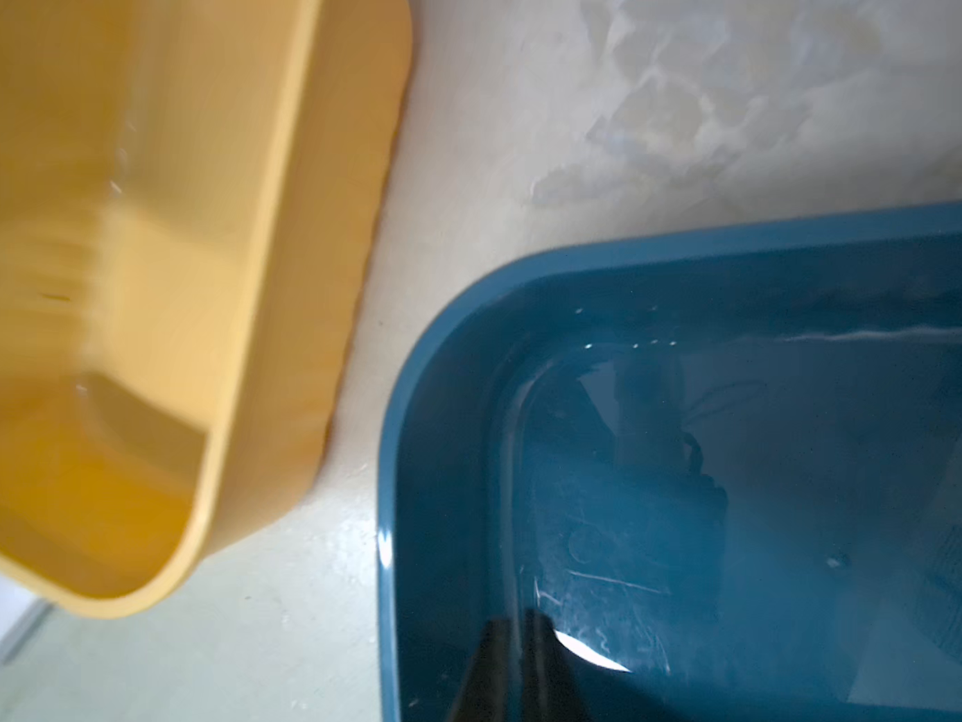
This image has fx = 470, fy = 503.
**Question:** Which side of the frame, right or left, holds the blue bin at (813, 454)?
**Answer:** right

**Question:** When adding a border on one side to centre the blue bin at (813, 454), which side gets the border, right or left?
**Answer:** right

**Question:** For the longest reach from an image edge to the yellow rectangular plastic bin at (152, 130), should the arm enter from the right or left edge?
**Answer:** right

